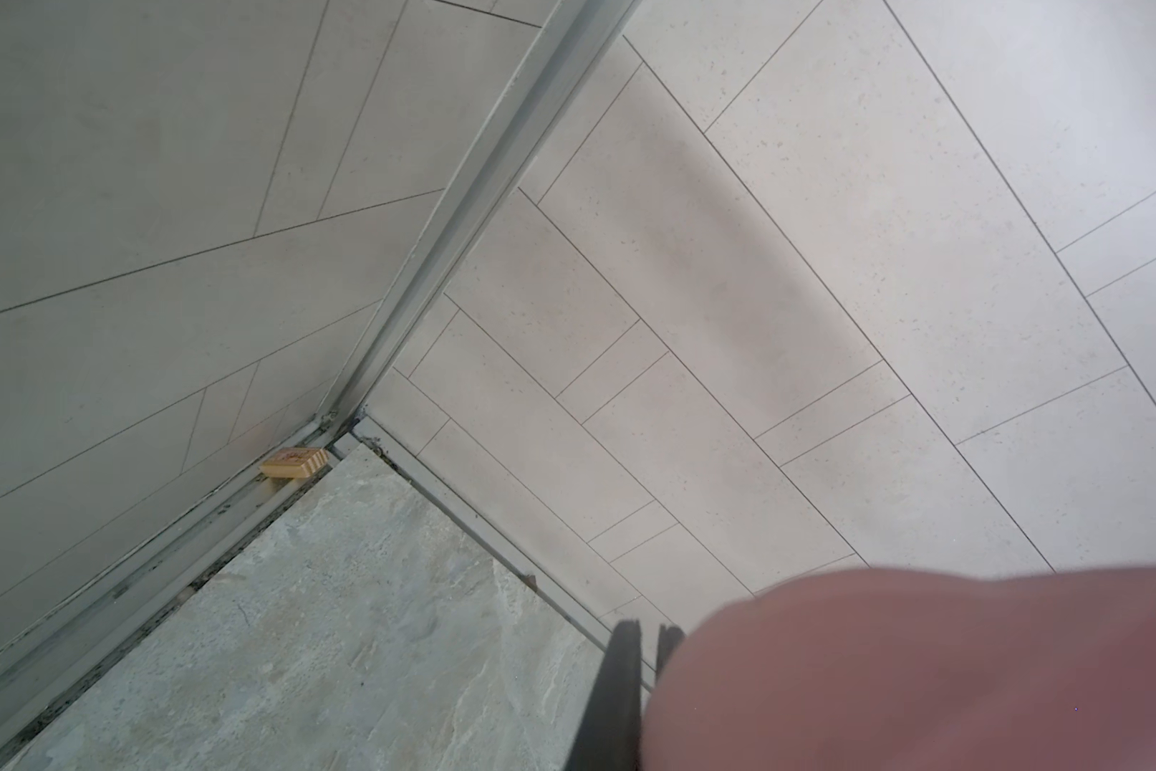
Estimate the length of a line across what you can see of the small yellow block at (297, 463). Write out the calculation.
Real size ≈ 6.5 cm
Endpoints: (261, 462), (327, 464)
Size in the image = √((327 - 261)² + (464 - 462)²) = 66 px
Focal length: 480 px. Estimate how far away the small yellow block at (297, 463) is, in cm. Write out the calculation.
Distance from the camera = focal length × real size / size in the image = 480 × 6.5 / 66 = 47.3 cm
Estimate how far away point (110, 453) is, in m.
0.273
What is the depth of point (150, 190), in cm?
17.4
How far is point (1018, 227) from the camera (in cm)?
31.2
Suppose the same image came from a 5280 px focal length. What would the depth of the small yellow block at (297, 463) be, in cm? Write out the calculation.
Distance from the camera = focal length × real size / size in the image = 5280 × 6.5 / 66 = 520.0 cm
